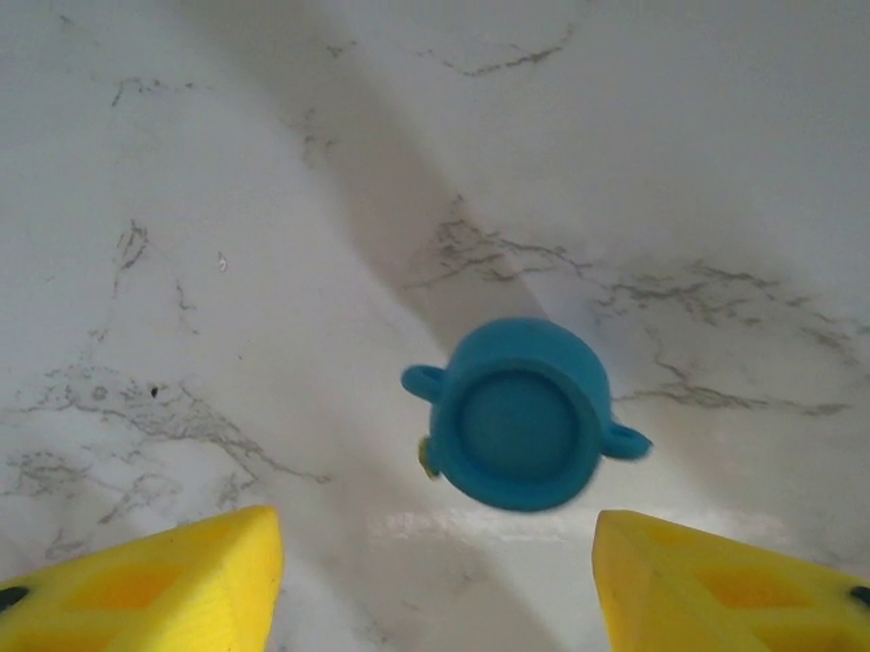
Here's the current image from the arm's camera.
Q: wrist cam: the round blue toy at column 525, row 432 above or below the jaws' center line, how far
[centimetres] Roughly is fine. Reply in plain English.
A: 3 centimeters up relative to the gripper axis.
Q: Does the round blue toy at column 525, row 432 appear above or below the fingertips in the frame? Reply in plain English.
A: The round blue toy at column 525, row 432 appears above the fingertips in the frame.
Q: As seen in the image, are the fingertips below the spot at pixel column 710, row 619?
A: No.
